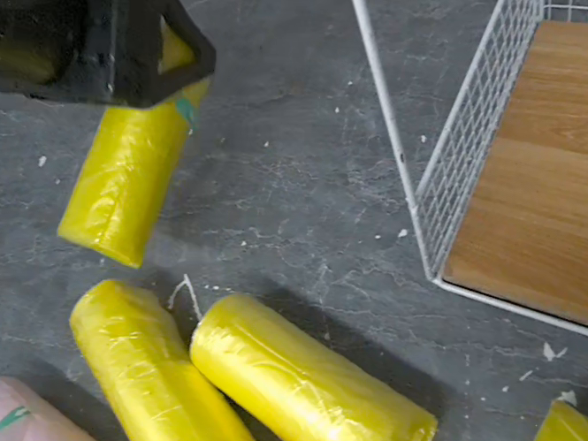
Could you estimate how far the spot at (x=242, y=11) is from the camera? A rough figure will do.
~53 cm

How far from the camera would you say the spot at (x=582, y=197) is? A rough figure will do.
~33 cm

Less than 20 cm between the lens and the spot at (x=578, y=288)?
no

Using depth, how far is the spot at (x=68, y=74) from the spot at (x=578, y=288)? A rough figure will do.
~27 cm

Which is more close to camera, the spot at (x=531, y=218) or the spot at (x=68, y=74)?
the spot at (x=68, y=74)

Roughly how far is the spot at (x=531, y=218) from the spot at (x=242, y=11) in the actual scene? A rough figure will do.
~32 cm

